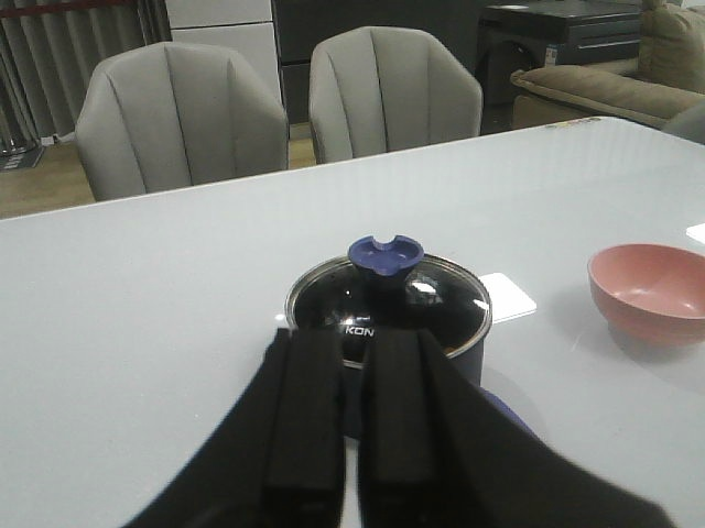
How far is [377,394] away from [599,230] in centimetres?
70.5

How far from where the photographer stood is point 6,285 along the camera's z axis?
0.67 m

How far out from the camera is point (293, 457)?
0.264 ft

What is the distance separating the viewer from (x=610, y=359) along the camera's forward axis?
0.51m

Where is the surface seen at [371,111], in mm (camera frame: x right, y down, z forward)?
(48, -337, 1404)

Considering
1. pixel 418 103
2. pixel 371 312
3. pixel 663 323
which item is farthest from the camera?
pixel 418 103

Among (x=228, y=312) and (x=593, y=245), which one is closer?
(x=228, y=312)

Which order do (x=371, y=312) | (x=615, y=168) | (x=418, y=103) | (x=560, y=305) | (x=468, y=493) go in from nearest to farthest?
1. (x=468, y=493)
2. (x=371, y=312)
3. (x=560, y=305)
4. (x=615, y=168)
5. (x=418, y=103)

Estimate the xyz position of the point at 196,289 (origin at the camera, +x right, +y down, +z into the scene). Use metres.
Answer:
(-0.185, 0.057, 0.642)

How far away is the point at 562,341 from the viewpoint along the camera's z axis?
1.741 feet

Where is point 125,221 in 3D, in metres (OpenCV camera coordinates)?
(-0.338, -0.030, 0.809)

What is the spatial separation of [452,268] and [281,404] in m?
0.41

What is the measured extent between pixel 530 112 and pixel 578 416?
151.9cm

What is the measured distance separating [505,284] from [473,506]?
0.57m

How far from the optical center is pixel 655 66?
5.903 ft

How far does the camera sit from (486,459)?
0.248 ft

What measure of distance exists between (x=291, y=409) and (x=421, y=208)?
0.73 meters

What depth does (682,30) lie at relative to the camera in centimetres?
169.4

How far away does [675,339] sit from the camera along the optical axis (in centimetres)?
48.5

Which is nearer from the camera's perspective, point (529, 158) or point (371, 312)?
point (371, 312)

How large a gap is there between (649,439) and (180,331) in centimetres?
44.2

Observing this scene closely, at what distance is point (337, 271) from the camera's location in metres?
0.50

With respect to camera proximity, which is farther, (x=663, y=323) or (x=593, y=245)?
(x=593, y=245)
